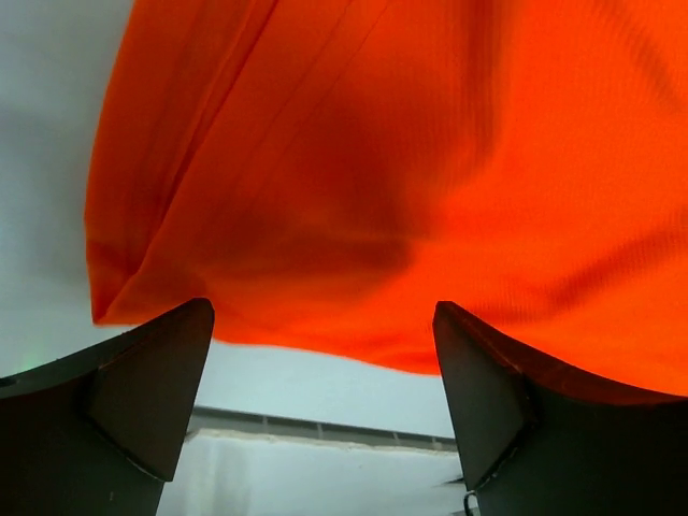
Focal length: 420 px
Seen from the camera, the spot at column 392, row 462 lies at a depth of 42.2 centimeters.
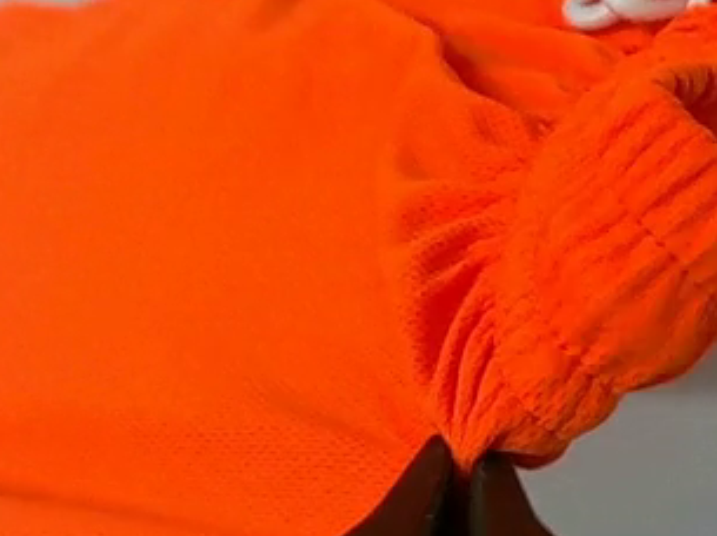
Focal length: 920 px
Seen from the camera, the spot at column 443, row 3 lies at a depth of 31.7 centimeters.
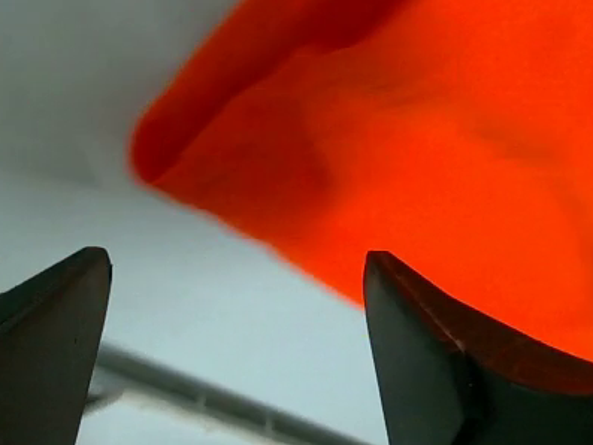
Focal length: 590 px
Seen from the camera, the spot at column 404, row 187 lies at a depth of 17.1 centimeters.
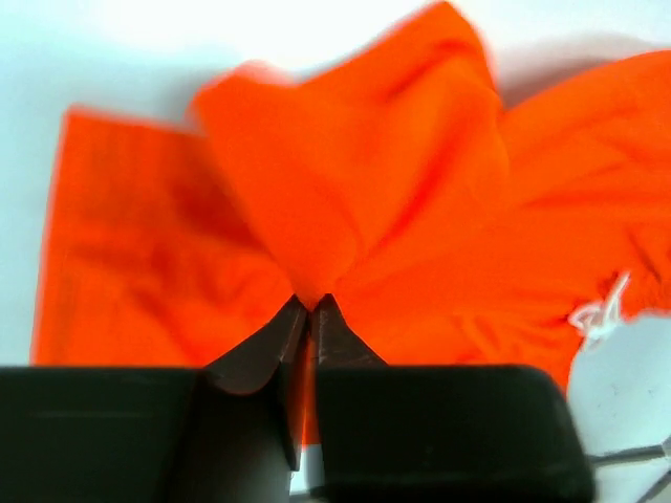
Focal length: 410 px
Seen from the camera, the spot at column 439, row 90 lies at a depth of 24.3 centimeters.
